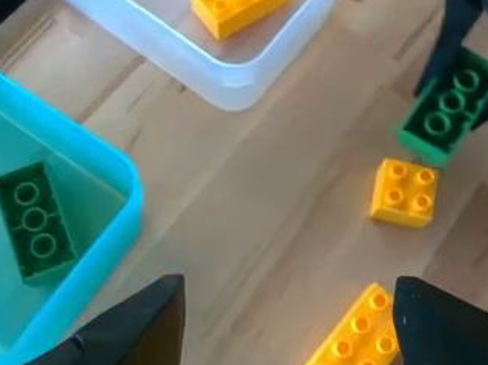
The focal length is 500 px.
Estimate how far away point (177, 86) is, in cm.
32.6
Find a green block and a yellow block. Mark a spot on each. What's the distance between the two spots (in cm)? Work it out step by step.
Green block: pixel (450, 108), depth ≈ 28.3 cm
Yellow block: pixel (405, 189), depth ≈ 29.1 cm
Gap in the image plane ≈ 5.2 cm
Depth gap = 29.1 − 28.3 = 0.8 cm
Distance = √(gap in the image plane² + depth gap²) = √(5.2² + 0.8²) = 5.3 cm
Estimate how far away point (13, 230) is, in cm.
27.1
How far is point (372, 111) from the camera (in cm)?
32.5
